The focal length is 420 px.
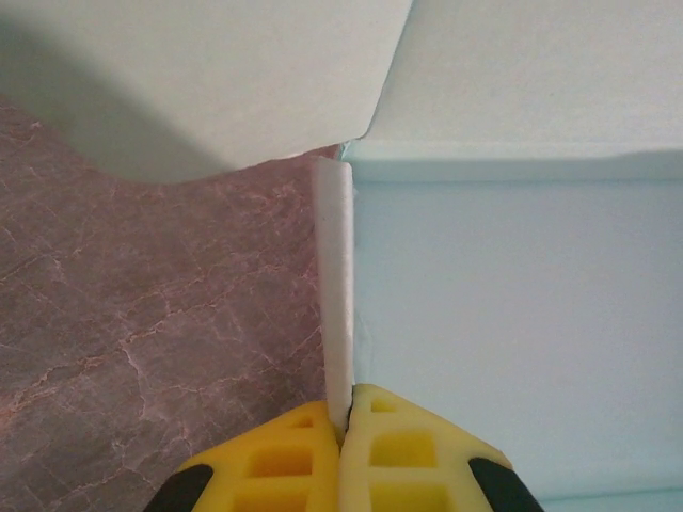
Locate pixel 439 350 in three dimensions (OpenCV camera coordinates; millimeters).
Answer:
(29, 26, 118)

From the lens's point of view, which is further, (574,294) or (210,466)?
(574,294)

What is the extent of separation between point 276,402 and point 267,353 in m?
0.033

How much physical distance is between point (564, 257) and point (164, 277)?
0.748 ft

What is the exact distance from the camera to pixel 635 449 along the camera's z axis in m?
0.121

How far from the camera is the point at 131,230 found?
267mm

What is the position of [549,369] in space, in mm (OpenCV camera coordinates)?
(61, 32, 119)

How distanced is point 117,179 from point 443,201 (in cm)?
23.9

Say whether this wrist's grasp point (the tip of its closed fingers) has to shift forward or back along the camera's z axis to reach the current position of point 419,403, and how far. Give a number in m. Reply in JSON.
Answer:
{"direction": "forward", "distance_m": 0.025}

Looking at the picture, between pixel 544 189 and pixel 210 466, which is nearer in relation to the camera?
pixel 210 466

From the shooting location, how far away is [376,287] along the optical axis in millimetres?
118

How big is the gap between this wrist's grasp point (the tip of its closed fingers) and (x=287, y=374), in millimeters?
202

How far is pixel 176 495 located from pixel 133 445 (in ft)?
0.619

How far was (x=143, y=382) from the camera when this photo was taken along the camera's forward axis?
0.230 m

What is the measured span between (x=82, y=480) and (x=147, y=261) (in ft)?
0.404

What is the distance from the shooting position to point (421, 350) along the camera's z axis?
11.8 centimetres

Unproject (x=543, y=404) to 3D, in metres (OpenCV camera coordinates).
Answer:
(0.060, 0.042, 0.120)

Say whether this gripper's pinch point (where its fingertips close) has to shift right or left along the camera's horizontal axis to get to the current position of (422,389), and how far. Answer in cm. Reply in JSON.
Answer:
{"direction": "right", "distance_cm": 2.3}

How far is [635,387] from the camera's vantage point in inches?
4.76

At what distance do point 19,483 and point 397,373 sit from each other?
0.181 metres

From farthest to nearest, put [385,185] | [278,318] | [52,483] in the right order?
[278,318]
[52,483]
[385,185]

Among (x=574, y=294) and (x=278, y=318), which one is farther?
(x=278, y=318)

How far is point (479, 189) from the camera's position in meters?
0.120

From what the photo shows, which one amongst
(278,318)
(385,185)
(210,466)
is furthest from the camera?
(278,318)

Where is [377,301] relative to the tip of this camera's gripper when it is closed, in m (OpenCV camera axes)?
(0.010, -0.022, 0.024)

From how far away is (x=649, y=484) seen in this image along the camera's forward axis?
12.1cm

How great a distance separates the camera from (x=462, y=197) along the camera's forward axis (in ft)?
0.393
